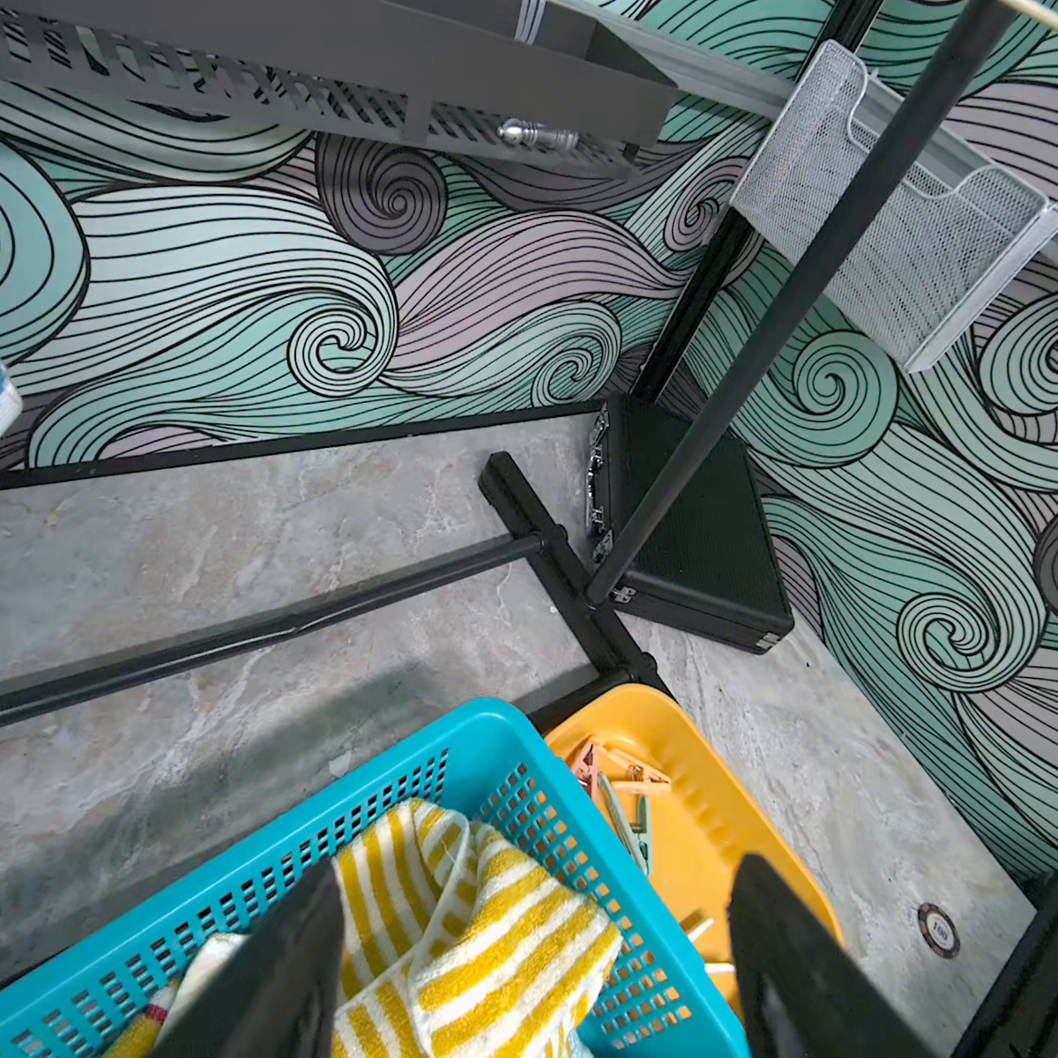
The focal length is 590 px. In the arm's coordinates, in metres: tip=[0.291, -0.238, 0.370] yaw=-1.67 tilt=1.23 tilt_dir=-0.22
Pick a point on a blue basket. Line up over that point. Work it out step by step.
Blue basket: pixel (480, 765)
Where the gripper would land: (342, 1056)
Error right in the image ≈ 0.058 m
Error up in the image ≈ 0.145 m
Image right, in the arm's axes = (cos(yaw), sin(yaw)) = (cos(-1.67), sin(-1.67)) = (-0.099, -0.995)
Image up, in the arm's axes = (-sin(yaw), cos(yaw)) = (0.995, -0.099)
Move = error right · image right + error up · image up = 0.058 · (-0.099, -0.995) + 0.145 · (0.995, -0.099) = (0.139, -0.072) m
Target = tip + move = (0.291, -0.238) + (0.139, -0.072) = (0.430, -0.310) m
Distance to move = √(0.139² + (-0.072)²) = 0.157 m
Lined up already (within 0.02 m)? 0.157 ≥ 0.02, so no
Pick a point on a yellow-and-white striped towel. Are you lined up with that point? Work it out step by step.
Yellow-and-white striped towel: pixel (480, 953)
Where the gripper would land: (342, 1056)
Error right in the image ≈ 0.045 m
Error up in the image ≈ 0.029 m
Image right, in the arm's axes = (cos(yaw), sin(yaw)) = (cos(-1.67), sin(-1.67)) = (-0.099, -0.995)
Image up, in the arm's axes = (-sin(yaw), cos(yaw)) = (0.995, -0.099)
Move = error right · image right + error up · image up = 0.045 · (-0.099, -0.995) + 0.029 · (0.995, -0.099) = (0.024, -0.048) m
Target = tip + move = (0.291, -0.238) + (0.024, -0.048) = (0.315, -0.286) m
Distance to move = √(0.024² + (-0.048)²) = 0.054 m
Lined up (within 0.02 m)? 0.054 ≥ 0.02, so no
